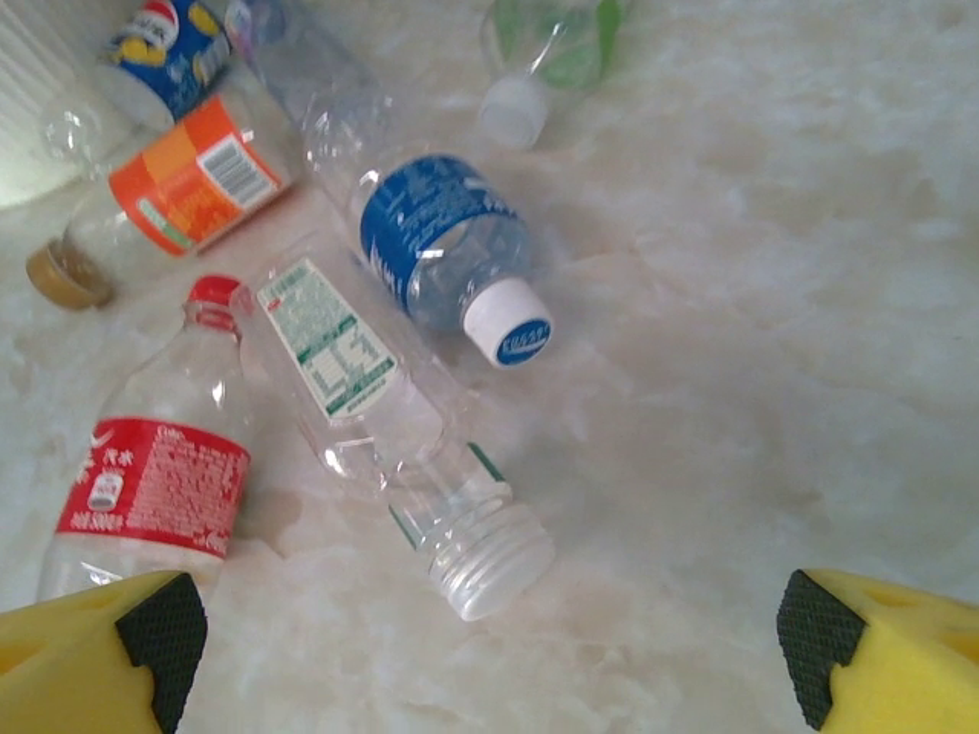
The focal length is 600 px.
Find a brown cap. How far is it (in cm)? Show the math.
Pixel: (72, 286)
Opposite edges: (49, 299), (87, 261)
Apparent size = √((87 − 49)² + (299 − 261)²) = 54 px
Real size ≈ 2.9 cm
Distance = focal length × real size / apparent size = 600 × 2.9 / 54 = 32.2 cm
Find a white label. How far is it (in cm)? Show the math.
Pixel: (348, 367)
Opposite edges: (294, 363), (358, 316)
Apparent size = √((358 − 294)² + (363 − 316)²) = 79 px
Real size ≈ 3.0 cm
Distance = focal length × real size / apparent size = 600 × 3.0 / 79 = 22.8 cm
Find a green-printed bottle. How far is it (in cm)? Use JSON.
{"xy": [545, 46], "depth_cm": 30.3}
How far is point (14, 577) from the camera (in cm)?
28.9
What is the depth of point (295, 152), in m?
0.37
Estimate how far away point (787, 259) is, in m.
0.26
